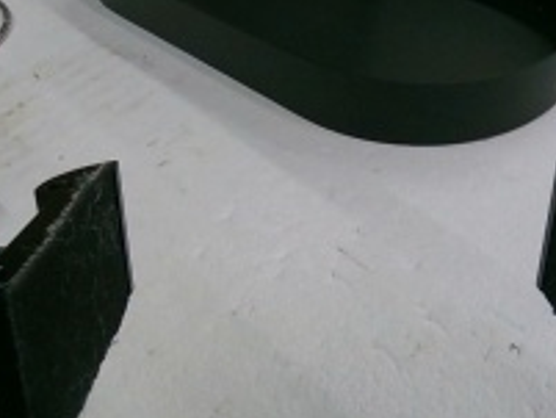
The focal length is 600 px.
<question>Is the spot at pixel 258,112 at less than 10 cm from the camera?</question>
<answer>Nope</answer>
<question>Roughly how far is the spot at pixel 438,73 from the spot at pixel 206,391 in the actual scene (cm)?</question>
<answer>18.1 cm</answer>
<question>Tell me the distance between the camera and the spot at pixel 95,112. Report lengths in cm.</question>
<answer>27.3 cm</answer>
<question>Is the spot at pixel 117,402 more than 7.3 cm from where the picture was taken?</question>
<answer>Yep</answer>
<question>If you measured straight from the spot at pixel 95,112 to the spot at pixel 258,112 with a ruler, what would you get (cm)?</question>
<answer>7.4 cm</answer>
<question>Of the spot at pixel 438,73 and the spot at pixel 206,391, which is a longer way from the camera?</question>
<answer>The spot at pixel 438,73</answer>
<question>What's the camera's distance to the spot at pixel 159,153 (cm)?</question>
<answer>25.0 cm</answer>
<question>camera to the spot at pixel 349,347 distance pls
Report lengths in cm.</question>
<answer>17.9 cm</answer>
